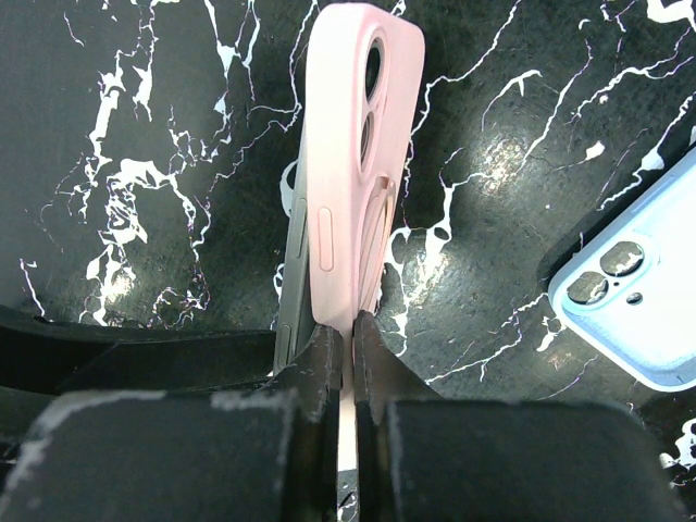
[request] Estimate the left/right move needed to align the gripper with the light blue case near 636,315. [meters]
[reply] right by 0.123 metres
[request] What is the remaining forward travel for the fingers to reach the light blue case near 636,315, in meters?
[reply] roughly 0.018 metres
